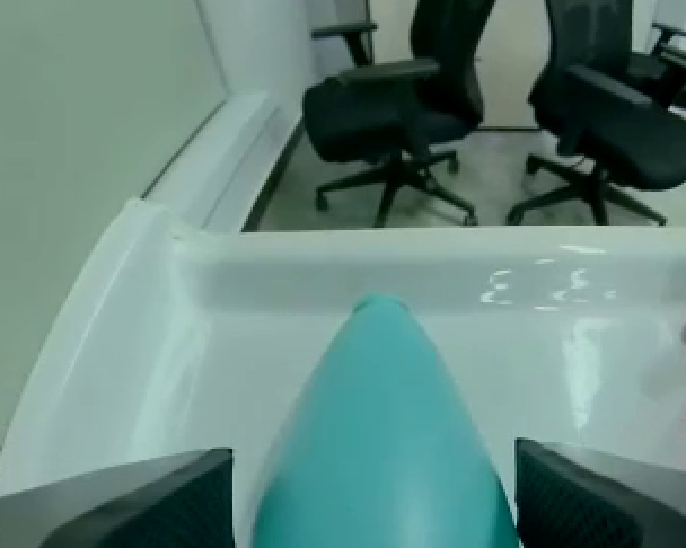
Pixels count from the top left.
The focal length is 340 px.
### Quick one: how much further out is point (274, 206) than point (599, 7), in cm? Tell me briefly.
Just about 77.7 cm.

### Depth to point (269, 204), please. Use cm. Tell me briefly.
Close to 159.6 cm.

### Determine the distance from point (274, 206) to point (599, 7). Use cm. Tell me briefly.
Looks like 153.1 cm.

### distance from camera to point (423, 174), in cm? Tell me briefly.
About 130.6 cm.

### Estimate how far from the lens point (614, 28) is. Use cm. Tell me briefly.
86.2 cm from the camera.

